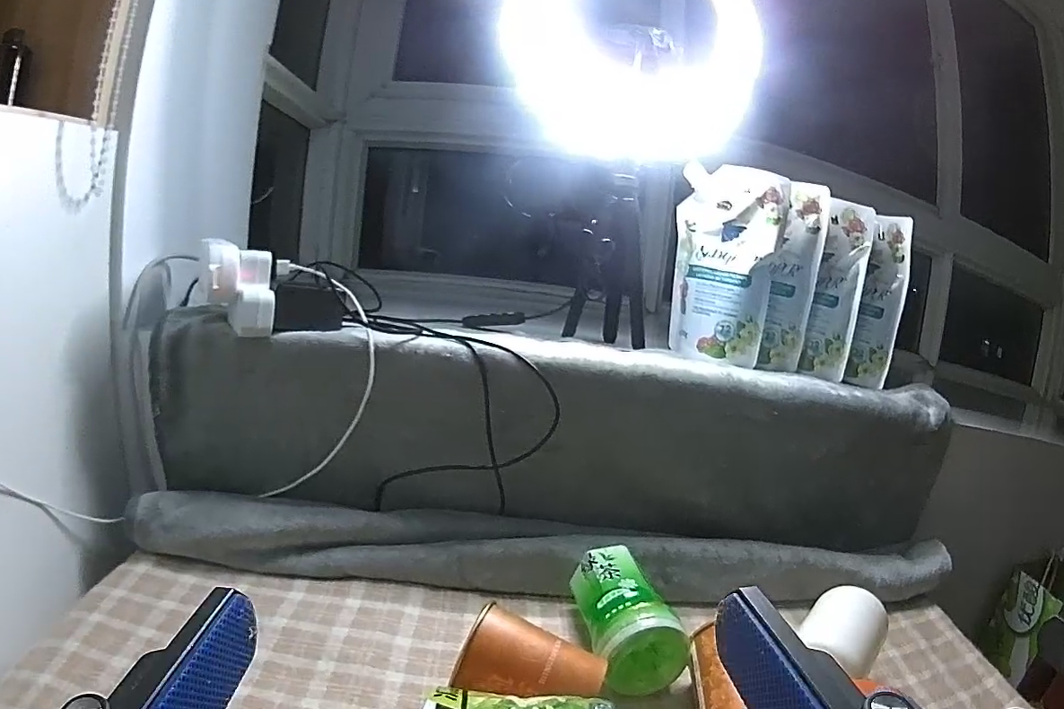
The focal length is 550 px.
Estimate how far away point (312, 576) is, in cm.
43.8
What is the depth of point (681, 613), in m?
0.440
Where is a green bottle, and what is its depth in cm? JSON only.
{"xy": [633, 630], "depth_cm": 32.8}
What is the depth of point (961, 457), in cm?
46.3
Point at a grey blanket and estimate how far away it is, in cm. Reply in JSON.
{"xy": [284, 538], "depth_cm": 43.7}
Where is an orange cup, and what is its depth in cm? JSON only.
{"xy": [509, 655], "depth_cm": 30.2}
